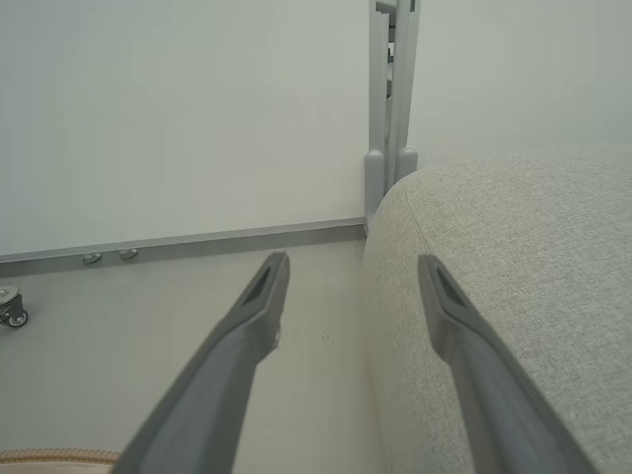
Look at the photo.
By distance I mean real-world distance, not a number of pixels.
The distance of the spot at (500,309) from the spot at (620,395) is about 6.7 centimetres.
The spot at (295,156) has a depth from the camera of 60.3 centimetres.
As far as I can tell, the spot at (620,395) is 13.1 centimetres from the camera.
